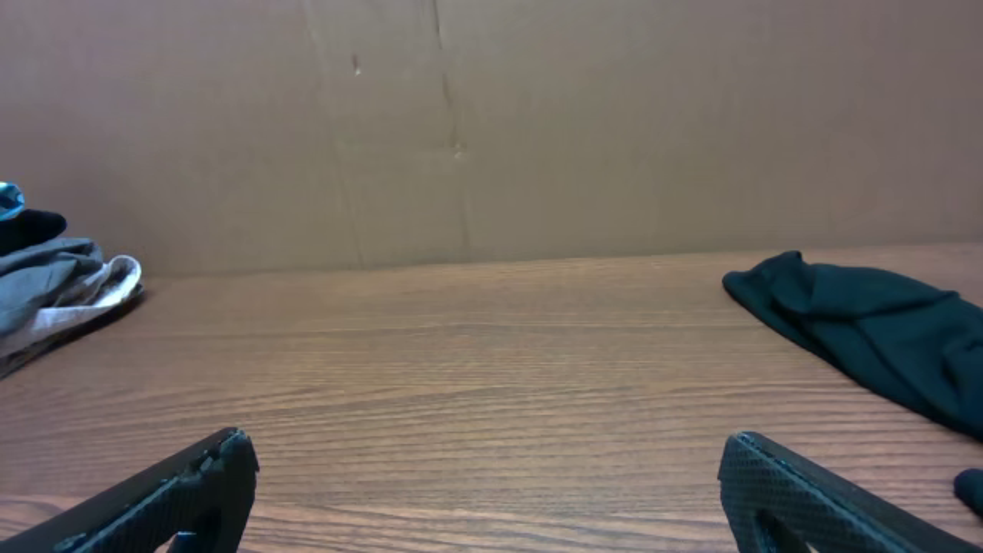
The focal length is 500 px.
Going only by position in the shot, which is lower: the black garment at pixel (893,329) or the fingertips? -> the fingertips
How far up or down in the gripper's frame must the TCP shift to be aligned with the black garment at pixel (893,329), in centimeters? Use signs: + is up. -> -12.0
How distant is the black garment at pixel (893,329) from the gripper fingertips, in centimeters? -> 41.0
